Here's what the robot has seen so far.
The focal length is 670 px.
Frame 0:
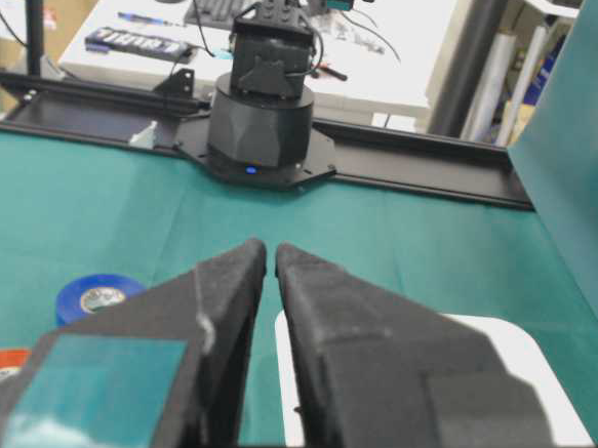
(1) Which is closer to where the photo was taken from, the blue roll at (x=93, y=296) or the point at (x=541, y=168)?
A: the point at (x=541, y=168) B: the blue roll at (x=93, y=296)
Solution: B
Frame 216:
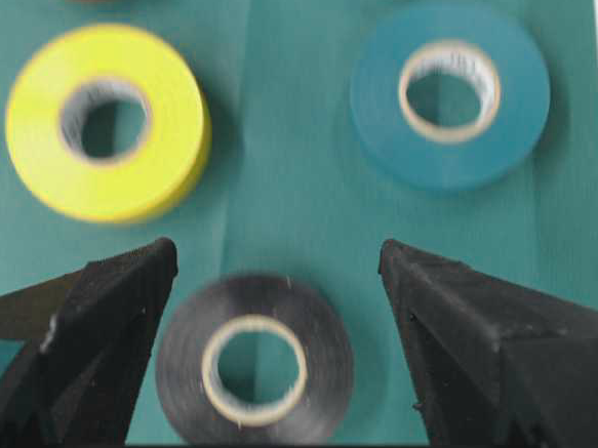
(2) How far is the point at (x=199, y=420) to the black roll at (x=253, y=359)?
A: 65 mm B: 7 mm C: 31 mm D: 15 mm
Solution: C
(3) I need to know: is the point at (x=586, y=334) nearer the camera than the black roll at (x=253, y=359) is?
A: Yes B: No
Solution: A
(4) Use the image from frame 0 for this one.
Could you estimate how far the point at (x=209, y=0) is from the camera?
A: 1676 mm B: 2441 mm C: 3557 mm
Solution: A
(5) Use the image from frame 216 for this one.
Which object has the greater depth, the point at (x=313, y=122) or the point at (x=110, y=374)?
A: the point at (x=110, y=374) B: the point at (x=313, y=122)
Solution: B
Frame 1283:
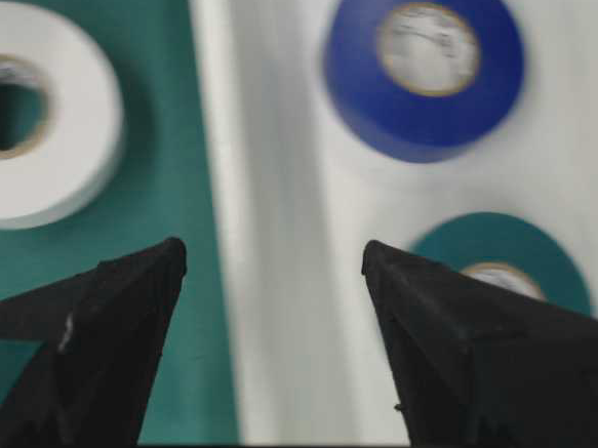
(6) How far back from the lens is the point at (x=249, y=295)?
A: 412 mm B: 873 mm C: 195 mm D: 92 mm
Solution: C
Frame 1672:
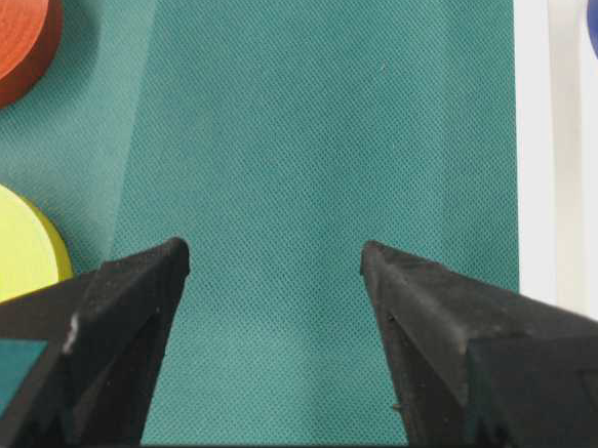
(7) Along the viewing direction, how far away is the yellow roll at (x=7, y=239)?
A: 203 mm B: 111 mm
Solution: A
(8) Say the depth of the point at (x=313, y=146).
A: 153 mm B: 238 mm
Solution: B
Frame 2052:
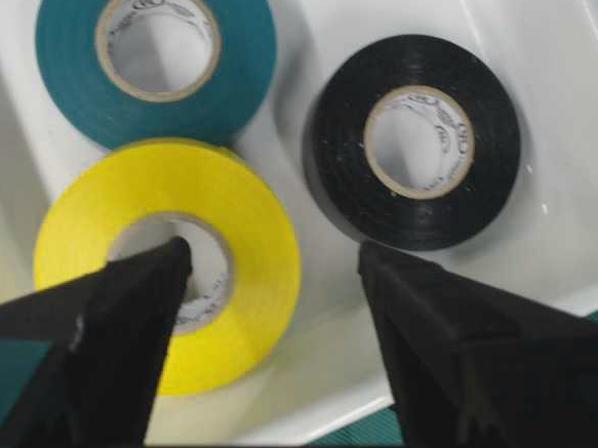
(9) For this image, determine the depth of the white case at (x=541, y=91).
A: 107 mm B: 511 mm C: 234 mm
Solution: C
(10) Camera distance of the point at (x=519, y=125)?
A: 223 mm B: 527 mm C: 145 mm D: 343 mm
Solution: A
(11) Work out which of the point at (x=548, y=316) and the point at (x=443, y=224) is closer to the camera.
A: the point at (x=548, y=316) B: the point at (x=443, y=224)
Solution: A
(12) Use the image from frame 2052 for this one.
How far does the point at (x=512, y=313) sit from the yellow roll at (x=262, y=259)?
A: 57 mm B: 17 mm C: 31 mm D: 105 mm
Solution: D
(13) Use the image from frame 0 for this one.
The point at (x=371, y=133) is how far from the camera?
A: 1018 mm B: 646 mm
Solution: A
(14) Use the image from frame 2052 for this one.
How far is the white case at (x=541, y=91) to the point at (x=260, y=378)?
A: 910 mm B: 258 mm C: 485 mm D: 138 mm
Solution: D
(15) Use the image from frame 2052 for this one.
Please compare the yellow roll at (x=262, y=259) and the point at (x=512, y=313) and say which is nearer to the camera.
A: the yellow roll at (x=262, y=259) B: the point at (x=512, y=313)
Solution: B
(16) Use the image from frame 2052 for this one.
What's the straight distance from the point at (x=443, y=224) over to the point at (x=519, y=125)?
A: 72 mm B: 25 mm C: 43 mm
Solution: C
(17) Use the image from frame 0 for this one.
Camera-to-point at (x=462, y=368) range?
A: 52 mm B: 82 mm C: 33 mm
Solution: B
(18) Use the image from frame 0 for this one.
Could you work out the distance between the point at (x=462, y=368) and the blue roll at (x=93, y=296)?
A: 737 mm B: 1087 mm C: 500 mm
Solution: C
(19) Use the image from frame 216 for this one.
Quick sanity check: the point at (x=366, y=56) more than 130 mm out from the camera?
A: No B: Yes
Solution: B
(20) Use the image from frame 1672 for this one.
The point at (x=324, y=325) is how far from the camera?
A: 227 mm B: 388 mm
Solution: A
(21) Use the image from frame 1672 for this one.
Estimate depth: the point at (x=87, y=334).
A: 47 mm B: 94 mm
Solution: B
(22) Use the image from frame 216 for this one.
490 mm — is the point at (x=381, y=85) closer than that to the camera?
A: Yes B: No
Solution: A
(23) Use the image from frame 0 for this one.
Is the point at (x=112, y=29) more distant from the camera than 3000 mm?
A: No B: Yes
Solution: A
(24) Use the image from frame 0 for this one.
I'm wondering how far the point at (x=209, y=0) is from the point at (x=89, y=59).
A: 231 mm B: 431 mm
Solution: B
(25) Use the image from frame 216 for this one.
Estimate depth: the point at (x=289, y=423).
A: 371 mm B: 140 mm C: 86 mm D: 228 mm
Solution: D
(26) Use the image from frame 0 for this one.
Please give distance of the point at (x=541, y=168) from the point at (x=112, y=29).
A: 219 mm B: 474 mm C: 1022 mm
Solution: C
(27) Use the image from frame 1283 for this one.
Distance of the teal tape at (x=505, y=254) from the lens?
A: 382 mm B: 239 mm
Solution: B
